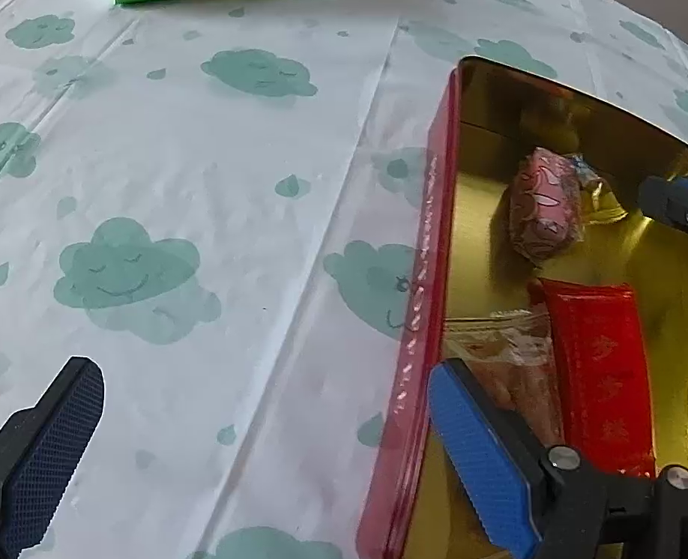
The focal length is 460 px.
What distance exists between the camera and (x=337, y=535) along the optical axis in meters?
0.15

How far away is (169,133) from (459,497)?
0.737 ft

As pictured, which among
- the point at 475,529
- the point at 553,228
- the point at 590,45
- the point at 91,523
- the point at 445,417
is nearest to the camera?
the point at 445,417

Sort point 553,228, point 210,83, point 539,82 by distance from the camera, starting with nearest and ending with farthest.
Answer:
point 553,228 < point 539,82 < point 210,83

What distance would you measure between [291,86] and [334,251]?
0.11 metres

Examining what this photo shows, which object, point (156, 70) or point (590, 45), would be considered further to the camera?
point (590, 45)

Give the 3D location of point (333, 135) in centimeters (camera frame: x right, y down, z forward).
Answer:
(-0.4, -7.7, 24.0)

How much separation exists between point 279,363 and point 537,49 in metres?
0.32

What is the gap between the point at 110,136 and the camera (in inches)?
8.65

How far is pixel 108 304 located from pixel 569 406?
0.666ft

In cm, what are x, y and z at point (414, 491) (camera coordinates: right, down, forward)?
(2.1, 5.9, 11.9)

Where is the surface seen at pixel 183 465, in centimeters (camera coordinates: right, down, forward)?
(-5.7, 7.1, 15.7)

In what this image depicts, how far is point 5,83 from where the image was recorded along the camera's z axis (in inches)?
9.01

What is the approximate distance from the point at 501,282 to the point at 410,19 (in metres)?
0.22

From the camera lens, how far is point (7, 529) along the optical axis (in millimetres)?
54

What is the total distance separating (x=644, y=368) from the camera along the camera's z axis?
0.19 metres

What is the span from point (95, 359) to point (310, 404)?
0.09 metres

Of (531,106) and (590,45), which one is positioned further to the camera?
(590,45)

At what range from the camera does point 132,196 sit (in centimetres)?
20.4

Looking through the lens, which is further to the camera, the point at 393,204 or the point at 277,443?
the point at 393,204

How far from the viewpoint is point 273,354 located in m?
0.18

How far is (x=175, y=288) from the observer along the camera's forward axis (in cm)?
18.8

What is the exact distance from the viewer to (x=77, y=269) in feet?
0.60
